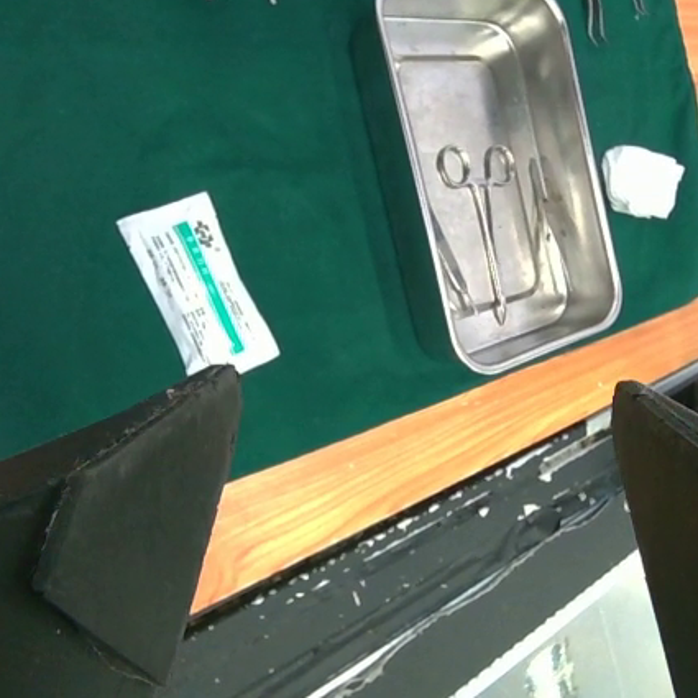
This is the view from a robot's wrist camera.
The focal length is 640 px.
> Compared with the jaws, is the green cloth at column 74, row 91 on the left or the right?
left
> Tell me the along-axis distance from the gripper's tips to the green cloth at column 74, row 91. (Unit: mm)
183 millimetres
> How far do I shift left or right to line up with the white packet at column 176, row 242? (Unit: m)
0.126 metres to the left
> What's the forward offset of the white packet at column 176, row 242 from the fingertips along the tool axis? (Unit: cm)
14.5 centimetres
